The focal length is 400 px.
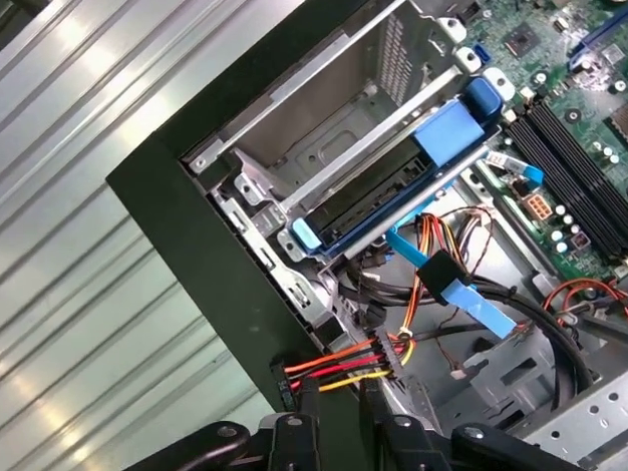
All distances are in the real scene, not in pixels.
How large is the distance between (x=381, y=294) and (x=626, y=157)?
0.223 m

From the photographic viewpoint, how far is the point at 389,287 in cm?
27.6

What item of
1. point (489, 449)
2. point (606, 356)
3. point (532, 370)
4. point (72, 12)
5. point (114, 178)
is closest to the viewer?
point (489, 449)

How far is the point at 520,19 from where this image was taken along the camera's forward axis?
12.49 inches

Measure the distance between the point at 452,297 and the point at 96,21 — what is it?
42.2 centimetres

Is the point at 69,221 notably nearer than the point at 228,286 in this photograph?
No

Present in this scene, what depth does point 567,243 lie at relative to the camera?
310 mm

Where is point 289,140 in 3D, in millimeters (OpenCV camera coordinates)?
(-20, -76, 319)

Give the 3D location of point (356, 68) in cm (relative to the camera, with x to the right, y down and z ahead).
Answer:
(3.1, -12.1, 28.9)

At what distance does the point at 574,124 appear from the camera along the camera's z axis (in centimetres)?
31.2

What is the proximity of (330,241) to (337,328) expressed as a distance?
4.3 cm

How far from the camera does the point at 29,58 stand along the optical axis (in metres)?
0.388

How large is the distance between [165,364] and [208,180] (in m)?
0.254

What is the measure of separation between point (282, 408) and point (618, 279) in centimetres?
28.7

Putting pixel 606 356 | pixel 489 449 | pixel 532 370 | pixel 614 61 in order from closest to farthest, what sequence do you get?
1. pixel 489 449
2. pixel 606 356
3. pixel 532 370
4. pixel 614 61

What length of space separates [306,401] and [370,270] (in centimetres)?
22.3

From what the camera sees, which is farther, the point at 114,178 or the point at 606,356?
the point at 606,356

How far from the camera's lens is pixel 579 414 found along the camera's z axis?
176mm

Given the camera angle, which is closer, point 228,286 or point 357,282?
point 228,286

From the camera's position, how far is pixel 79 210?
0.385 meters

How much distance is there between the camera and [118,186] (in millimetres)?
191

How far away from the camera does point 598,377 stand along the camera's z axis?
9.29 inches

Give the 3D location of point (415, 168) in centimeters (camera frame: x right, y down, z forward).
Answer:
(4.9, -3.2, 19.3)
